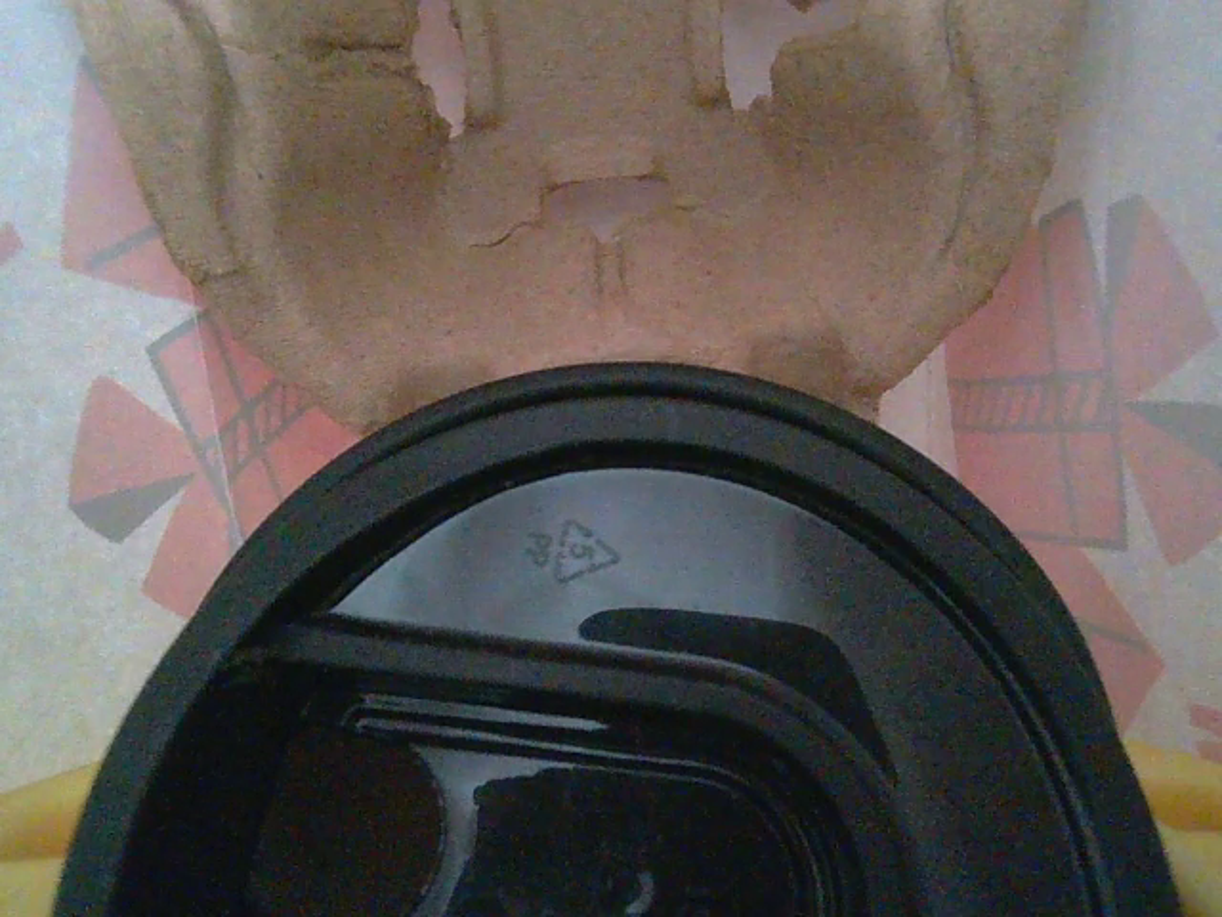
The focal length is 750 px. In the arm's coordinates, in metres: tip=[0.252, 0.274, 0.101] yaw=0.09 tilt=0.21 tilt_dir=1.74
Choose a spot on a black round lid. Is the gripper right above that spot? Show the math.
Black round lid: at (739, 610)
Where the gripper would land: (625, 521)
Offset right in the image ~ 0.012 m
Offset up in the image ~ 0.024 m (as if seen from straight overhead; perspective puts the point's pixel below the landing spot)
Image right, in the arm's axes = (cos(yaw), sin(yaw)) = (cos(0.09), sin(0.09)) = (0.996, 0.090)
Image up, in the arm's axes = (-sin(yaw), cos(yaw)) = (-0.090, 0.996)
Move = offset right * image right + offset up * image up = 0.012 * (0.996, 0.090) + 0.024 * (-0.090, 0.996) = (0.010, 0.025) m
Target = tip + move = (0.252, 0.274) + (0.010, 0.025) = (0.262, 0.299) m
Distance to move = sqrt(0.010**2 + 0.025**2) = 0.027 m
Lined up (within 0.02 m)? 0.027 >= 0.02, so no
